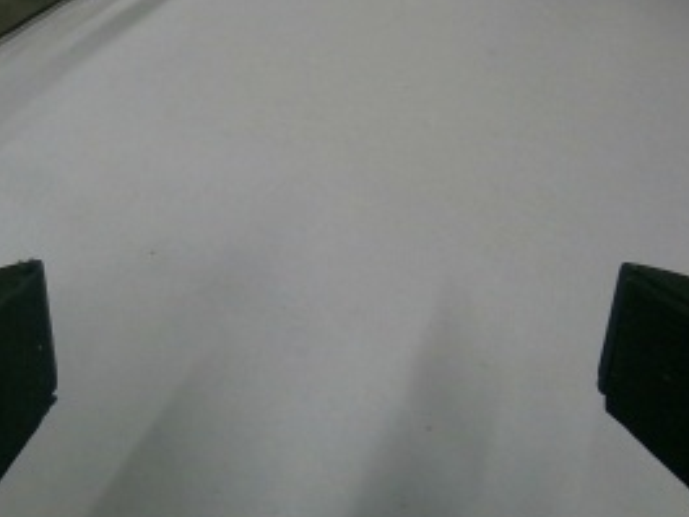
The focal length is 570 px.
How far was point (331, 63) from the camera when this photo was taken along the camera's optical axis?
214 millimetres

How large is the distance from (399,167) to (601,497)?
10.6 cm

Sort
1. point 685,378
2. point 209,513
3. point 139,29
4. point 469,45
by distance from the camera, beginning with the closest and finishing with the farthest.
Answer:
point 685,378 < point 209,513 < point 139,29 < point 469,45

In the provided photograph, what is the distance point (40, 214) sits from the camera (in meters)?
0.15

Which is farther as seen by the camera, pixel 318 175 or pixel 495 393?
pixel 318 175

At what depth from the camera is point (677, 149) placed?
8.75 inches

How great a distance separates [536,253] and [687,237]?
0.06m

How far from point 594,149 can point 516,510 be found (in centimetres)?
13.6

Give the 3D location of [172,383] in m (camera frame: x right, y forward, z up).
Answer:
(-0.040, 0.128, -0.029)

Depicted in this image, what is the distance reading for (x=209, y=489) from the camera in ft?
0.38

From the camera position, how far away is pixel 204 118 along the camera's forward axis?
0.18 m

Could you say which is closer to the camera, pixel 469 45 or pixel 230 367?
pixel 230 367

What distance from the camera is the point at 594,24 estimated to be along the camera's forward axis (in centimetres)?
26.9

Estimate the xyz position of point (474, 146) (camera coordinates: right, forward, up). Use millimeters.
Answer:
(44, 201, 39)

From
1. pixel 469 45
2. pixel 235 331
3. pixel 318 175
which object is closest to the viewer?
pixel 235 331

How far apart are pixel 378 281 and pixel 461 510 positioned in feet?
0.20

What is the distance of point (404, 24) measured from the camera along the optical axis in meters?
0.24

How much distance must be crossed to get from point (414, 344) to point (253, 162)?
0.245ft

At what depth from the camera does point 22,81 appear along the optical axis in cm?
17.6

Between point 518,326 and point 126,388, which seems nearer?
point 126,388

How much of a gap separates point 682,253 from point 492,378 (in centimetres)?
8.5

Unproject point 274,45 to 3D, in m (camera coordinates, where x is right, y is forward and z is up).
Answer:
(-0.027, 0.214, 0.082)

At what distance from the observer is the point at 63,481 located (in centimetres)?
11.1
